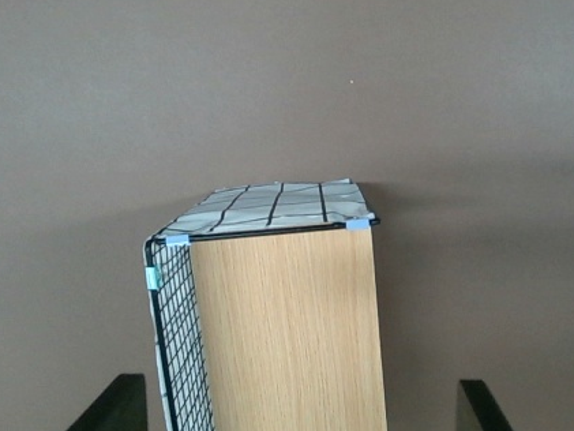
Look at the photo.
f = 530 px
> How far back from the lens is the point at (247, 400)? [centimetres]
42.5 cm.
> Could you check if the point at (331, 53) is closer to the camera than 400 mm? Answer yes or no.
No.
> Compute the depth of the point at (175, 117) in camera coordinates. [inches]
22.6 in.
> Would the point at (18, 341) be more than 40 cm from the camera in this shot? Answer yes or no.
Yes.
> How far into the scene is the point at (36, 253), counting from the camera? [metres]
0.606 m.
